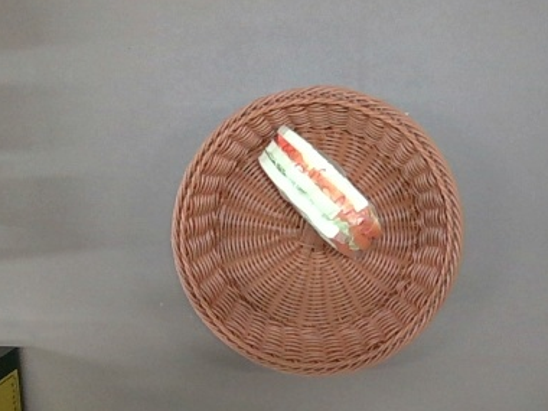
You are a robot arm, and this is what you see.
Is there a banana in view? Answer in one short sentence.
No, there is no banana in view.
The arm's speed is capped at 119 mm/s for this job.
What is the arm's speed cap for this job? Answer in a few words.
119 mm/s
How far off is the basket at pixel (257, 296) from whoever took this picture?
Relative to the camera, the basket at pixel (257, 296) sits at a depth of 613 millimetres.
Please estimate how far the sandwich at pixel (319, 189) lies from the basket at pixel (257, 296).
In the real scene, the sandwich at pixel (319, 189) and the basket at pixel (257, 296) are separated by 164 millimetres, point to point.
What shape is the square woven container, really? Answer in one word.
Round
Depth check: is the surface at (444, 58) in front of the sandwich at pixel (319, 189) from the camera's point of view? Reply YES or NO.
NO.
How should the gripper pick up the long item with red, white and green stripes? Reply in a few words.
Gently, across its narrow width
